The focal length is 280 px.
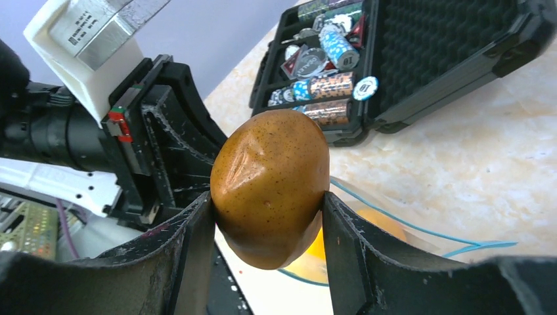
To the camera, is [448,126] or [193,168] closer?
[193,168]

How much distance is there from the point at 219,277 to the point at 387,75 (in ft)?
1.356

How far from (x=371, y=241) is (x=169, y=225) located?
0.067 meters

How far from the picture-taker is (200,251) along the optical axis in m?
0.104

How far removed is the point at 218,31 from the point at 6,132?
62.0 cm

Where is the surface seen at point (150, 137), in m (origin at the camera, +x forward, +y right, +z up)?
(0.168, -0.076, 0.013)

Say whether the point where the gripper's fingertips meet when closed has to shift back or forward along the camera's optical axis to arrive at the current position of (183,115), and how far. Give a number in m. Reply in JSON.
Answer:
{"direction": "forward", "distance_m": 0.028}

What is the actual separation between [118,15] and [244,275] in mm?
413

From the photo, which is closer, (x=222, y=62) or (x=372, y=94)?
(x=372, y=94)

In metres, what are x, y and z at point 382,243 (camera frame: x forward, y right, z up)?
(0.085, 0.031, -0.025)

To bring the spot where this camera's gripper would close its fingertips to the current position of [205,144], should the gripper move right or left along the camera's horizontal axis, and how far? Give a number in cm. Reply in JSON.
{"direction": "left", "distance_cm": 4.5}

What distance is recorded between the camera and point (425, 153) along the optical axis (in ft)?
1.286

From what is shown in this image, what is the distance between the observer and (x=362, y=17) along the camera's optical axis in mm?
481

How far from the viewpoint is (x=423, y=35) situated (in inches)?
14.58

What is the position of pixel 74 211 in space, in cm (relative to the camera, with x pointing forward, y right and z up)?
(77.4, -56.2, -14.4)

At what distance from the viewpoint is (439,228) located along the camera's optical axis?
345mm

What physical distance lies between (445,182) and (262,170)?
330 millimetres

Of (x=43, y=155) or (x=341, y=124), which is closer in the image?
(x=43, y=155)

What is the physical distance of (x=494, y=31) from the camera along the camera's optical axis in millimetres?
262

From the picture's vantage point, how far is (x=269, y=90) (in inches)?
21.16

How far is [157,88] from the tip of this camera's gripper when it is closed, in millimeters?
90

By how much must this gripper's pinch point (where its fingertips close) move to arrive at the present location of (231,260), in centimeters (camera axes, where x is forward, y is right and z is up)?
(32.5, -7.5, -14.8)

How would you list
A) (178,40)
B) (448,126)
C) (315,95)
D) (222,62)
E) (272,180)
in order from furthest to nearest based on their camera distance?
1. (222,62)
2. (178,40)
3. (315,95)
4. (448,126)
5. (272,180)

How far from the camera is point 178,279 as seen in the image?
0.264 ft

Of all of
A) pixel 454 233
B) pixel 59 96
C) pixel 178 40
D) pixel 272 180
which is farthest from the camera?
pixel 178 40

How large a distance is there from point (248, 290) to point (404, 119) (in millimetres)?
335

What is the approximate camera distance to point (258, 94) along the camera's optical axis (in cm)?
54.5
